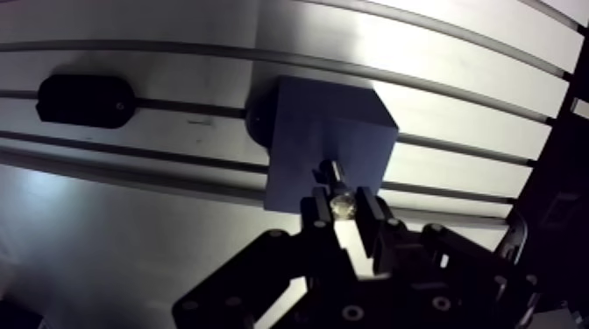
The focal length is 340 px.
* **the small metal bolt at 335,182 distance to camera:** 181 mm
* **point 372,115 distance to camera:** 202 mm
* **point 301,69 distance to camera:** 246 mm
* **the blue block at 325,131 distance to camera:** 194 mm
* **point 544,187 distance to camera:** 1441 mm
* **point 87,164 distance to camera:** 299 mm
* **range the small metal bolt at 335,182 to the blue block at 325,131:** 32 mm
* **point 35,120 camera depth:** 271 mm
